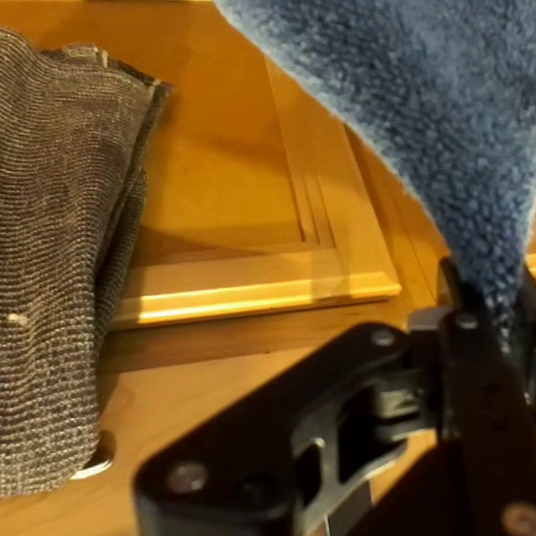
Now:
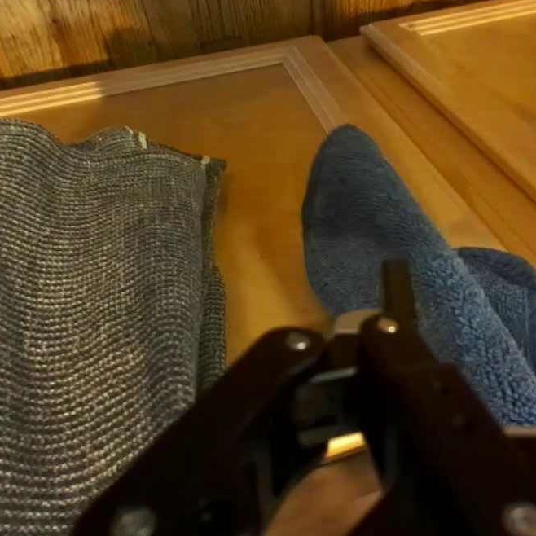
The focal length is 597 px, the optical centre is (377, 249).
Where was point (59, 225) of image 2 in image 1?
[25, 116]
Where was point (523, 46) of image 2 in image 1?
hidden
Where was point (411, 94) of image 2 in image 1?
hidden
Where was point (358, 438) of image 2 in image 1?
[212, 306]
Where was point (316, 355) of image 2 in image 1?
on the gripper
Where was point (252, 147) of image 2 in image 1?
[203, 75]
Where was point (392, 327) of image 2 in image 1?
on the gripper
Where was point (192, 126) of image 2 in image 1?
[157, 45]
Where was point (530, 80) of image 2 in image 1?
hidden
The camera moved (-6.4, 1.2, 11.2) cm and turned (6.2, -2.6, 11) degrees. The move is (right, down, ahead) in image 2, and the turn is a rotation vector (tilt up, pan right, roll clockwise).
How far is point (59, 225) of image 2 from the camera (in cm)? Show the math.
In image 1: (25, 116)
Lens distortion: small
With the camera's turn undone = (25, 116) rotated by (-6.2, 2.6, -11) degrees = (52, 249)
Shift in y = 249 - 225 = 24 px
Pixels from centre = 249 - 249 = 0 px
Depth = (focal length * move down - pixels from centre * move ahead) / shift = (597 * 1.2 - 0 * 11.2) / 24 = (716.4 - 0) / 24 = 716.4 / 24 = 29.8 cm
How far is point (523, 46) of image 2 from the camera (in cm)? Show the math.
In image 1: hidden, so can't triangulate
Depth by eye: about 64.6 cm
